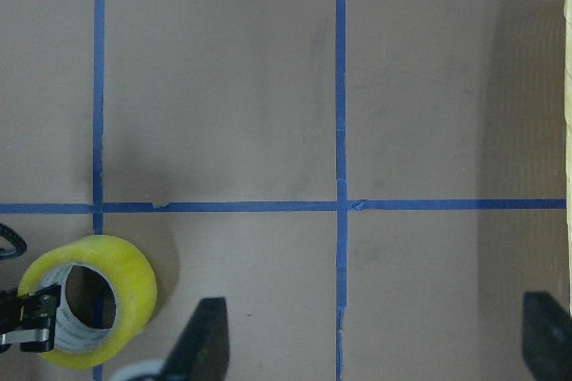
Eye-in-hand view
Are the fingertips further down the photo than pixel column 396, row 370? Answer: no
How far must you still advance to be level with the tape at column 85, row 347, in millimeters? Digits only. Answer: 267
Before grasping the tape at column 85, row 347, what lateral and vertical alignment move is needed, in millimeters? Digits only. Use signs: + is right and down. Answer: [-247, +170]
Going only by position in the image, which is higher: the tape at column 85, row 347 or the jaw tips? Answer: the jaw tips
